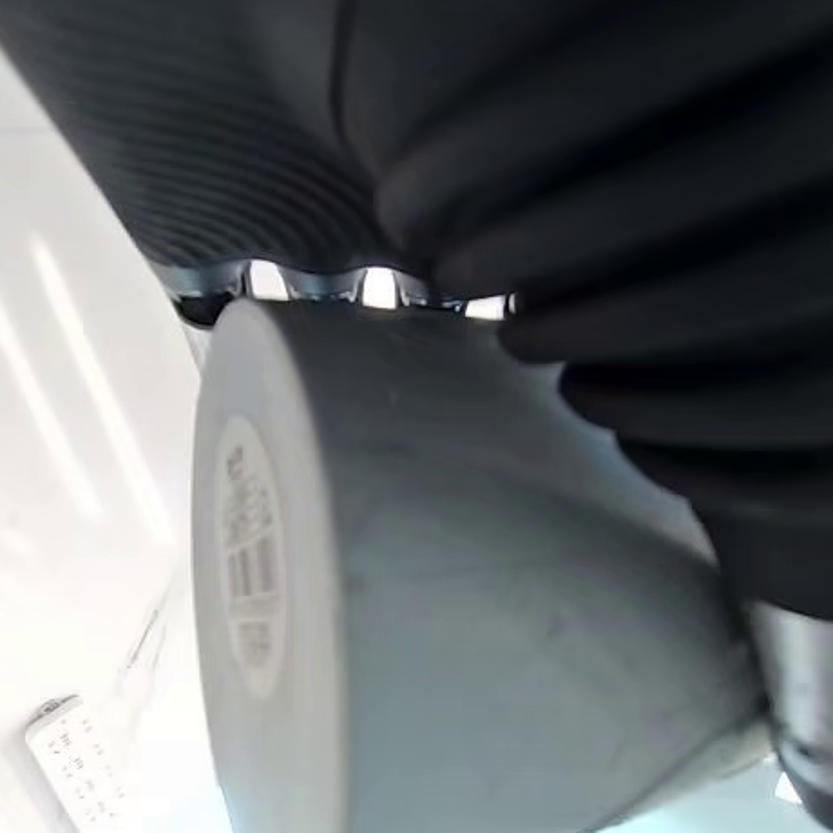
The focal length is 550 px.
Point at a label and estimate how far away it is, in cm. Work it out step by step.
Position in the image: (252, 567)
Edge pixels: (243, 418), (259, 698)
Apparent size = √((259 − 243)² + (698 − 418)²) = 280 px
Physical size ≈ 4.3 cm
Distance = focal length × physical size ÷ apparent size = 550 × 4.3 ÷ 280 = 8.4 cm
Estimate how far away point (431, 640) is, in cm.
6.5
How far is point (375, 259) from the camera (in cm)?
8.9
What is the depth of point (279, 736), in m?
0.078
